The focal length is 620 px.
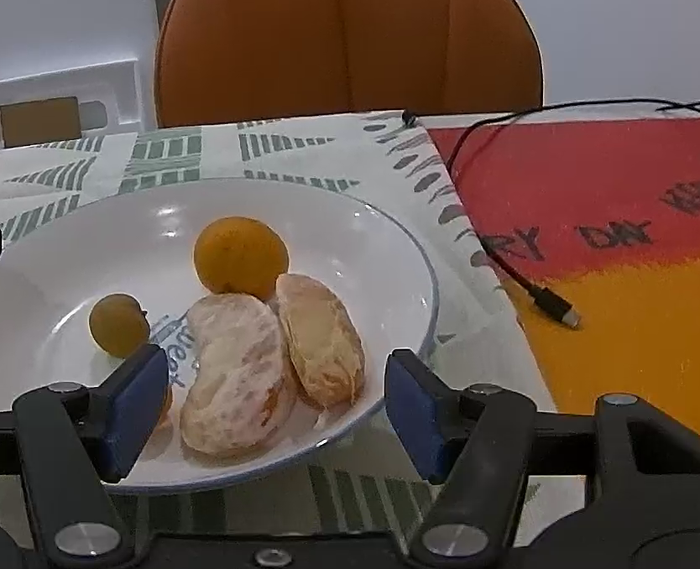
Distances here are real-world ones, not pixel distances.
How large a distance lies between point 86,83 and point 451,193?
5.018 feet

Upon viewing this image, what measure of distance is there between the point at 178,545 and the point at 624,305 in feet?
0.948

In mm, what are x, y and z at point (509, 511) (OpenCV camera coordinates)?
(19, 26, 67)

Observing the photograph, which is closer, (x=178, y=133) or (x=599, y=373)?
(x=599, y=373)

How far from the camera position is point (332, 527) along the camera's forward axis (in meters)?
0.199

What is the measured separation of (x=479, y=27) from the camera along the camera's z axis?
2.392ft

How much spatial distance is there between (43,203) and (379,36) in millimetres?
514

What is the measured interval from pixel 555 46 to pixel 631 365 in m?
1.175

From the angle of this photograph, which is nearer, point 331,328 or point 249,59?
point 331,328

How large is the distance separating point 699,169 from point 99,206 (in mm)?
427

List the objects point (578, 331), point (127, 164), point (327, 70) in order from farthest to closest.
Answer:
point (327, 70)
point (127, 164)
point (578, 331)

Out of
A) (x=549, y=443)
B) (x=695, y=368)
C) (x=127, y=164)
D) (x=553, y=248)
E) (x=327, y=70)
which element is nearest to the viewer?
(x=549, y=443)

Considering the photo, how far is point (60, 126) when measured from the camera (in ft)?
5.203

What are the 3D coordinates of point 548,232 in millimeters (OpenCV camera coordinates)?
(119, -29, 363)

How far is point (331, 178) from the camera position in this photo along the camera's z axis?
0.413 meters

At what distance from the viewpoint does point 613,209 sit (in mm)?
386

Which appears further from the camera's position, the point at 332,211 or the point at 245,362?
the point at 332,211

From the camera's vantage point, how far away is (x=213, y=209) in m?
0.324

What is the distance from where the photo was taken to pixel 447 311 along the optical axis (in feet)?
0.901

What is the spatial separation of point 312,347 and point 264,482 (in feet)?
0.171

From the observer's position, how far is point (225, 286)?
10.94 inches

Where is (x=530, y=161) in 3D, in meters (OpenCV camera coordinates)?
(0.137, -0.089, 0.452)

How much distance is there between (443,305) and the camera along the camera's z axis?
0.913 feet
